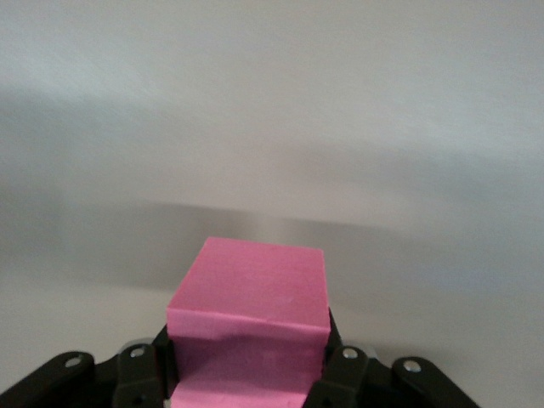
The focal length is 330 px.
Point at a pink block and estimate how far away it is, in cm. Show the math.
Position in the image: (248, 323)
Opposite edges: (167, 322), (329, 322)
Size in pixels = 329 - 167 = 162 px
Actual size: about 6.0 cm
Depth = focal length * actual size / size in pixels = 330 * 6.0 / 162 = 12.2 cm
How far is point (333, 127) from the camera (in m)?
0.242
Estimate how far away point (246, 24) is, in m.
0.224
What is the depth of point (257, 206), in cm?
25.5
